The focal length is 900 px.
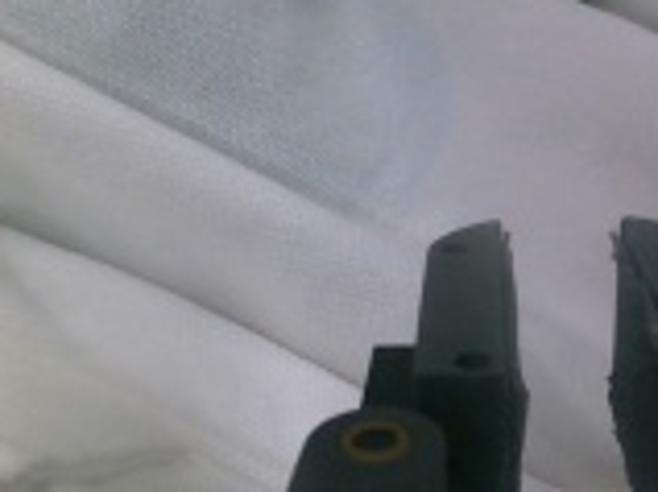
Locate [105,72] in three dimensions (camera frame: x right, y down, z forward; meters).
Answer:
(-0.035, -0.028, 0.151)

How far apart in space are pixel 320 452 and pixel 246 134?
0.306 feet

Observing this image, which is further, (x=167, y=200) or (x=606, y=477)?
(x=167, y=200)

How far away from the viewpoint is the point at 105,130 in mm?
145

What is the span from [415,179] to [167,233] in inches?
1.69

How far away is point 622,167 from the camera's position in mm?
146

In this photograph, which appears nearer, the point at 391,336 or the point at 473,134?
the point at 391,336

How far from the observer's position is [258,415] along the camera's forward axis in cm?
12.3

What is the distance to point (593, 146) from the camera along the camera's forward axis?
0.148 m

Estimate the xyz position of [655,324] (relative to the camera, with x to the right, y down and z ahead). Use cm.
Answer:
(2.9, 0.7, 7.6)

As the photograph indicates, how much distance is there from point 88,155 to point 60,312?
0.025m

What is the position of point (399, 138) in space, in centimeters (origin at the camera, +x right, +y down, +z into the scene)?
(1.3, -1.9, 15.9)

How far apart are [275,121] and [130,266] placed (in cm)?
3.3

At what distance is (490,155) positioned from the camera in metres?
0.155

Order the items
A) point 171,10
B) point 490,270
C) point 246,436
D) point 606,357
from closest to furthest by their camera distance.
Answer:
1. point 490,270
2. point 246,436
3. point 606,357
4. point 171,10

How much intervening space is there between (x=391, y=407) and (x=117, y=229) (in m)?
0.084

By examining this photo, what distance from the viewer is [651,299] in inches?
3.13

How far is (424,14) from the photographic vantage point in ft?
0.530

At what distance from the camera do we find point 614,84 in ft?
0.486

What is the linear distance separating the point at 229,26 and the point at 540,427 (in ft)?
0.274

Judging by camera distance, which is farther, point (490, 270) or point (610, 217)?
point (610, 217)

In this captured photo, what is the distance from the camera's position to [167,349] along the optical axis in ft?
0.444

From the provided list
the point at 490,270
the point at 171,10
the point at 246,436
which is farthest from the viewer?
the point at 171,10
